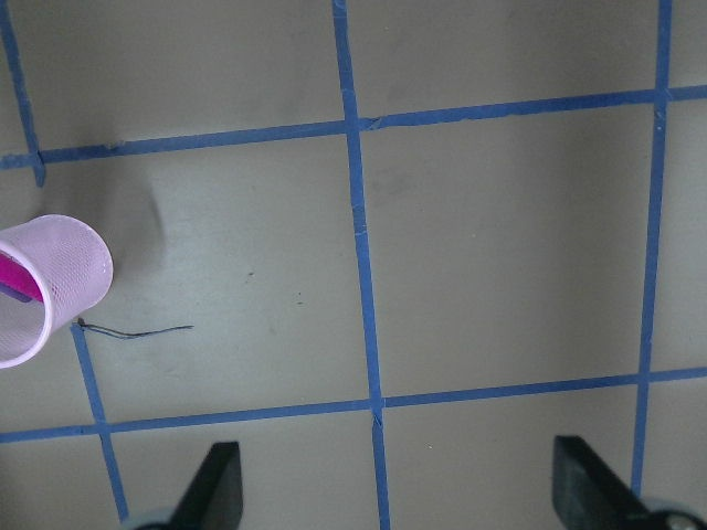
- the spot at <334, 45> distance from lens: 37.8 cm
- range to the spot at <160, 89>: 38.4 cm
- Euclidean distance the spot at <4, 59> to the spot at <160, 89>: 11.6 cm
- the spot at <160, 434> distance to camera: 46.1 cm
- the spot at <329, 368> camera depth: 44.7 cm
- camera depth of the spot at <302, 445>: 46.6 cm
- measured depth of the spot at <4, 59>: 37.7 cm
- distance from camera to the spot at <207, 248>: 41.7 cm
